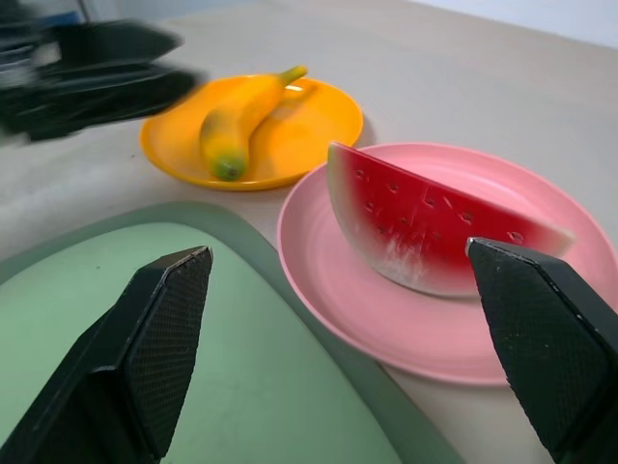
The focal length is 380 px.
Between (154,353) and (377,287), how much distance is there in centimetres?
17.9

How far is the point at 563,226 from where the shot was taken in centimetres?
24.9

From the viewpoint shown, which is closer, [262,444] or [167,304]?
[167,304]

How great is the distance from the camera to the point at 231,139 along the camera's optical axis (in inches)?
11.84

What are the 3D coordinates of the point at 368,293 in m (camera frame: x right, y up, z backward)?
(0.039, -0.037, -0.227)

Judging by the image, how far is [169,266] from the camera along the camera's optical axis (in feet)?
0.257

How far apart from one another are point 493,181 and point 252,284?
0.655ft

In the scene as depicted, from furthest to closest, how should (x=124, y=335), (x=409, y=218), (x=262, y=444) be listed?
(x=409, y=218) → (x=262, y=444) → (x=124, y=335)

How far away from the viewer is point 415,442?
16.9 cm

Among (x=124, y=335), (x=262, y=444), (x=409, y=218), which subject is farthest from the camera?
(x=409, y=218)

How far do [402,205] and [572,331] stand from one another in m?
0.150

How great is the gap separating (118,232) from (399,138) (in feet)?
0.852

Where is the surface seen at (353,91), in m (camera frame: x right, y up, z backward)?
(0.059, 0.166, -0.449)

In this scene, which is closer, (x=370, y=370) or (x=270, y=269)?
(x=370, y=370)

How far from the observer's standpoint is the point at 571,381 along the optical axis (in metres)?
0.065

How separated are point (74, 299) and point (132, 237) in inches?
2.27

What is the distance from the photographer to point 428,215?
20.5cm

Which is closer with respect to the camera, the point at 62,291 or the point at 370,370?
the point at 370,370

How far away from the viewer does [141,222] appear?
288 mm

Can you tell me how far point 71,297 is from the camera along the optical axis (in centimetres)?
23.7

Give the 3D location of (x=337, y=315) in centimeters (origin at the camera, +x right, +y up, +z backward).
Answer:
(1.9, -4.7, -21.4)

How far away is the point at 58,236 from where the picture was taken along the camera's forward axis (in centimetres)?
28.4

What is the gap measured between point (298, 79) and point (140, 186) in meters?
0.212
